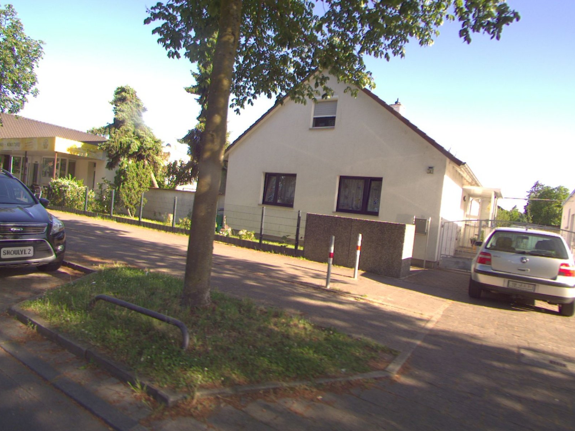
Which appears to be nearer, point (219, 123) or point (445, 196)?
point (219, 123)

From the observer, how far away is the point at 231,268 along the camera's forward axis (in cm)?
759

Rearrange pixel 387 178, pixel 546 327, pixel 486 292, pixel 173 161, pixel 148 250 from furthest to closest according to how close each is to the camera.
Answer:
pixel 173 161, pixel 387 178, pixel 148 250, pixel 486 292, pixel 546 327

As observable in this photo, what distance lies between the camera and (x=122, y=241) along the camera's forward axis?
10.1m

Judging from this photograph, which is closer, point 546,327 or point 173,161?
point 546,327

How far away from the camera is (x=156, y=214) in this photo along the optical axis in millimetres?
18237

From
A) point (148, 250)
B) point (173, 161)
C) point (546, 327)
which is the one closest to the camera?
point (546, 327)

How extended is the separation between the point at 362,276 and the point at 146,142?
13.5 meters

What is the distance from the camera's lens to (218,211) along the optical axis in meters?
4.58

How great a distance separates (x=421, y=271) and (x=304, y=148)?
5964 mm

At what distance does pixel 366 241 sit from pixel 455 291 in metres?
2.30

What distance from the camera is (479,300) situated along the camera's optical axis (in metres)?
6.93

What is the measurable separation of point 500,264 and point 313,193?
7.36 meters

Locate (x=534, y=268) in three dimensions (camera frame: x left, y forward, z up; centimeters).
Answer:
(-431, 605, -89)

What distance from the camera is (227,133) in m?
4.46

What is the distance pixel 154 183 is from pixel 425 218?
1402 centimetres

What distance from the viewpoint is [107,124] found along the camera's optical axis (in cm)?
1818

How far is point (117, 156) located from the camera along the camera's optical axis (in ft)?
59.7

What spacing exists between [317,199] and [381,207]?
2387 mm

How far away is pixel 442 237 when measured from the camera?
35.7 ft

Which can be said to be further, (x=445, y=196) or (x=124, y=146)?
(x=124, y=146)

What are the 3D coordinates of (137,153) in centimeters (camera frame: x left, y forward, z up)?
(781, 1877, 307)

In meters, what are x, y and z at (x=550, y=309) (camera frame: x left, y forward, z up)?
(-5.12, 6.73, -1.76)
